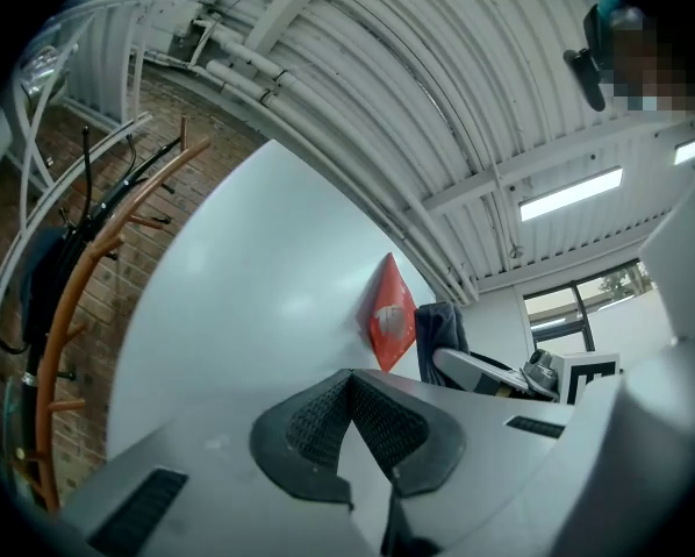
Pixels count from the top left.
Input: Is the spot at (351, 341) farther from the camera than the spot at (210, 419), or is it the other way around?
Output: the spot at (351, 341)
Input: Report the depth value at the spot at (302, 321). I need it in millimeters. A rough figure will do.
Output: around 160mm
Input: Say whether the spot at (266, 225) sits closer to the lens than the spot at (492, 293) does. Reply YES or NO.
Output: YES
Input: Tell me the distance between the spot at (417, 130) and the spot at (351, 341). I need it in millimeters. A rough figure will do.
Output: around 1617mm
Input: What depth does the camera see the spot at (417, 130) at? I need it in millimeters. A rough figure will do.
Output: around 1096mm
